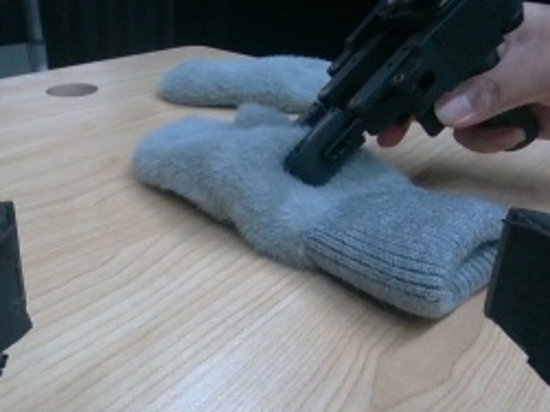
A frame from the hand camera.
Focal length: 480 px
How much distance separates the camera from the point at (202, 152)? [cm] around 24.2 centimetres
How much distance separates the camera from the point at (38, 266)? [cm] around 20.6 centimetres
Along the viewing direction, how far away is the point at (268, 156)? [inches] around 9.6 inches
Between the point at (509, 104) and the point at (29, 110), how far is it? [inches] around 14.0 inches
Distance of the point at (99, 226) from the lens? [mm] around 239 millimetres
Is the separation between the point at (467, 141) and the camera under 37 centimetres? yes
